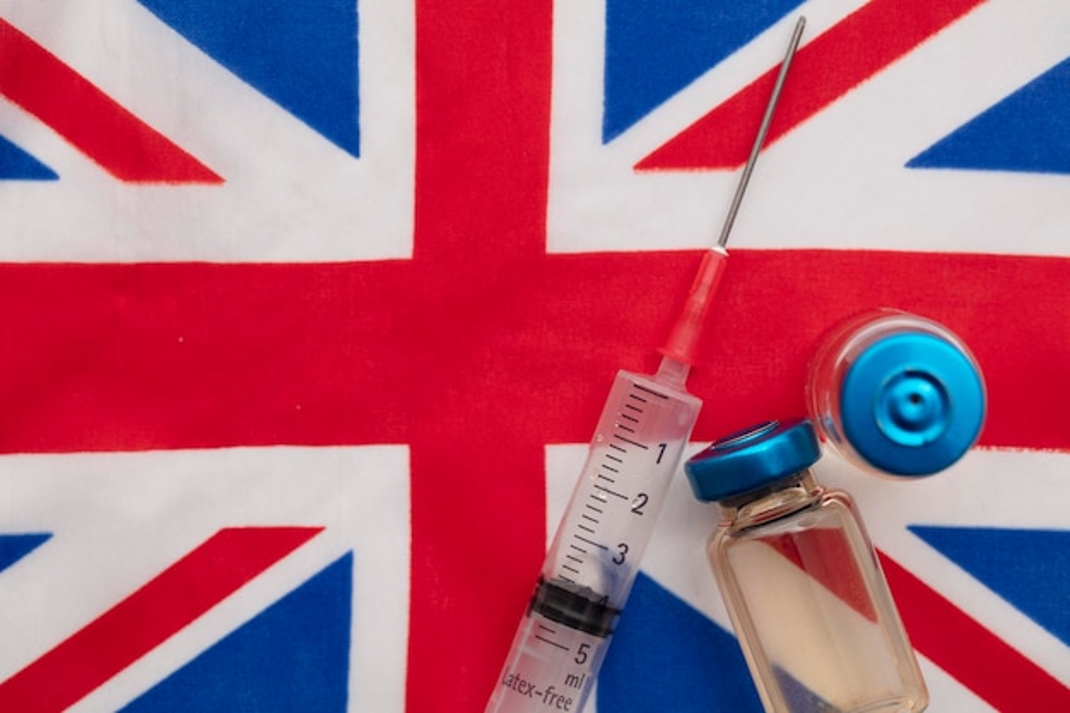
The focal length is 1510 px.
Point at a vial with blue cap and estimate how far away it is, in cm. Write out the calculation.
Location: (896, 394)
Opposite edges: (814, 356), (980, 431)
Span in pixels = √((980 - 814)² + (431 - 356)²) = 182 px
True span ≈ 2.5 cm
Distance = focal length × true span / span in pixels = 1510 × 2.5 / 182 = 20.7 cm
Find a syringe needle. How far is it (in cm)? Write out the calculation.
Location: (718, 253)
Opposite edges: (667, 377), (804, 17)
Span in pixels = √((804 - 667)² + (377 - 17)²) = 385 px
True span ≈ 5.7 cm
Distance = focal length × true span / span in pixels = 1510 × 5.7 / 385 = 22.4 cm
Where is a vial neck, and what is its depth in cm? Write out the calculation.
Location: (771, 501)
Opposite edges: (725, 517), (819, 484)
Span in pixels = √((819 - 725)² + (517 - 484)²) = 100 px
True span ≈ 1.4 cm
Distance = focal length × true span / span in pixels = 1510 × 1.4 / 100 = 21.1 cm
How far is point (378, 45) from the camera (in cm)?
23.2
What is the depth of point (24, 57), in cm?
23.2
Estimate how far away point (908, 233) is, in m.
0.231
